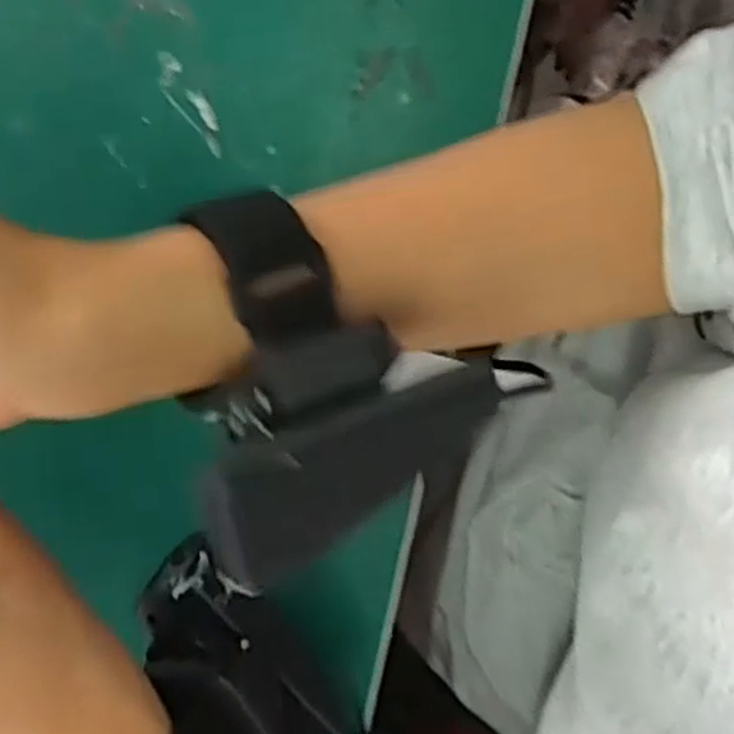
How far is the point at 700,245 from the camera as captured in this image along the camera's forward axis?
240 mm

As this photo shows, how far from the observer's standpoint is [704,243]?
0.785 ft

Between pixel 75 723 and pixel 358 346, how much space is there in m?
0.134

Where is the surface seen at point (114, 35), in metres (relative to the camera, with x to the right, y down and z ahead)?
(-0.093, -0.122, 0.289)

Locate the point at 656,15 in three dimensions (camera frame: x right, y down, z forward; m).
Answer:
(0.242, -0.297, 0.688)

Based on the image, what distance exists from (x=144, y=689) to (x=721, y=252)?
0.200 metres

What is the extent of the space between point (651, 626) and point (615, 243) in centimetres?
9.8

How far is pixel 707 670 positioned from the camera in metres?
0.230

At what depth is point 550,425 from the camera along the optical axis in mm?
420

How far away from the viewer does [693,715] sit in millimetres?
230

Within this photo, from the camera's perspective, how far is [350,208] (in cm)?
21.2

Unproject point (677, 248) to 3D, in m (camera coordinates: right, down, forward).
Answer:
(0.085, -0.035, 0.241)

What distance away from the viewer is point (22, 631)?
0.773 ft

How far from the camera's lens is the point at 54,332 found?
0.184 meters

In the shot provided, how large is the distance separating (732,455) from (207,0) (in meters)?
0.217

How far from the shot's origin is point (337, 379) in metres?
0.190
